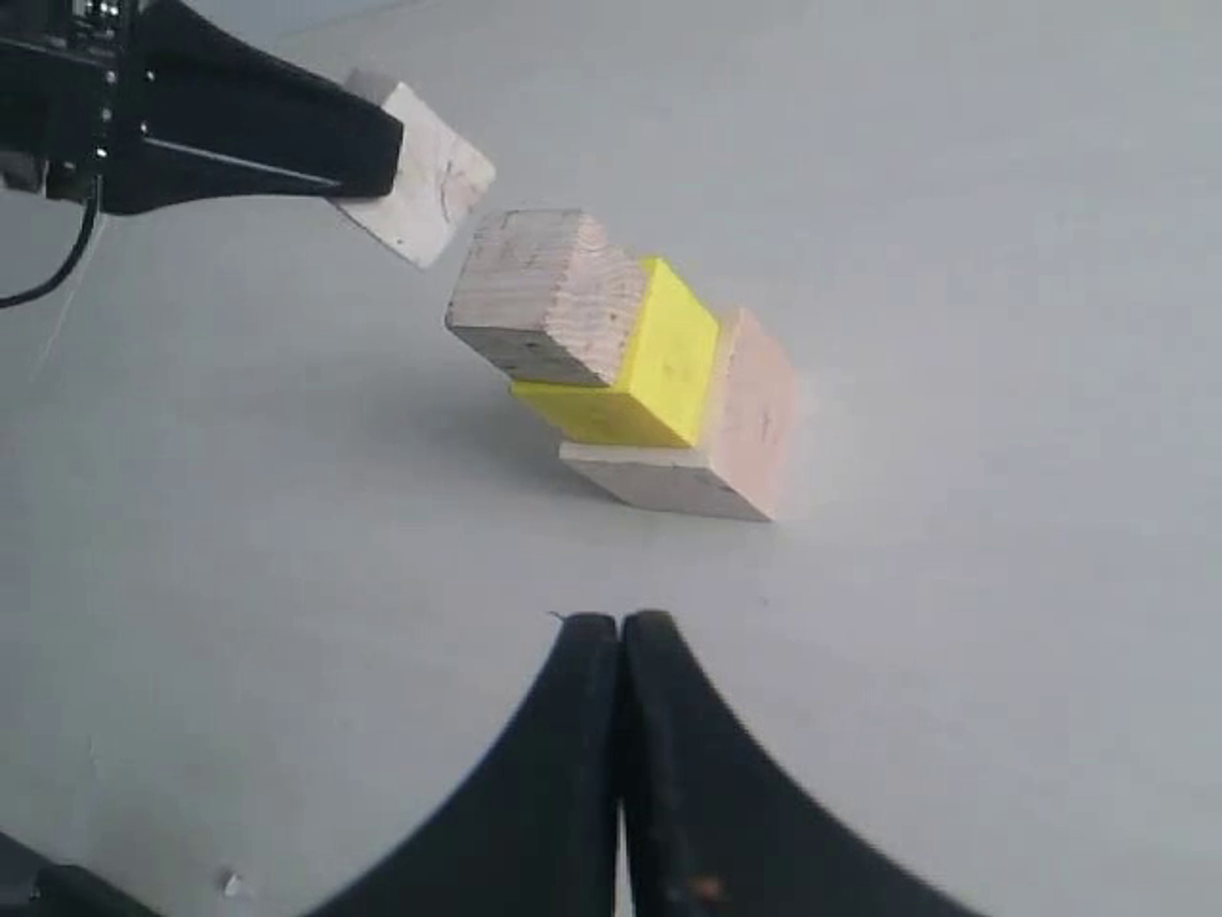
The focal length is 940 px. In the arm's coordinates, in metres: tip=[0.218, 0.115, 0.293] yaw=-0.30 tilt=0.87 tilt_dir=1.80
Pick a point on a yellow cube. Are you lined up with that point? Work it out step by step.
Yellow cube: pixel (652, 405)
Going straight down, the gripper lands at: (1001, 755)
Gap right in the image ~ -0.095 m
Gap up in the image ~ 0.127 m
Image right, in the arm's axes = (cos(yaw), sin(yaw)) = (cos(-0.30), sin(-0.30)) = (0.955, -0.296)
Image up, in the arm's axes = (-sin(yaw), cos(yaw)) = (0.296, 0.955)
Move = gap right * image right + gap up * image up = -0.095 * (0.955, -0.296) + 0.127 * (0.296, 0.955) = (-0.053, 0.149) m
Target = tip + move = (0.218, 0.115) + (-0.053, 0.149) = (0.165, 0.264) m
Length of the move = sqrt((-0.053)**2 + 0.149**2) = 0.158 m
Lined up (within 0.02 m)? 0.158 >= 0.02, so no
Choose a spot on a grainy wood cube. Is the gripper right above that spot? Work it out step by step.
Grainy wood cube: pixel (545, 304)
Going straight down, the gripper lands at: (1001, 755)
Gap right in the image ~ -0.103 m
Gap up in the image ~ 0.142 m
Image right, in the arm's axes = (cos(yaw), sin(yaw)) = (cos(-0.30), sin(-0.30)) = (0.955, -0.296)
Image up, in the arm's axes = (-sin(yaw), cos(yaw)) = (0.296, 0.955)
Move = gap right * image right + gap up * image up = -0.103 * (0.955, -0.296) + 0.142 * (0.296, 0.955) = (-0.056, 0.166) m
Target = tip + move = (0.218, 0.115) + (-0.056, 0.166) = (0.162, 0.281) m
Length of the move = sqrt((-0.056)**2 + 0.166**2) = 0.175 m
Lined up (within 0.02 m)? 0.175 >= 0.02, so no
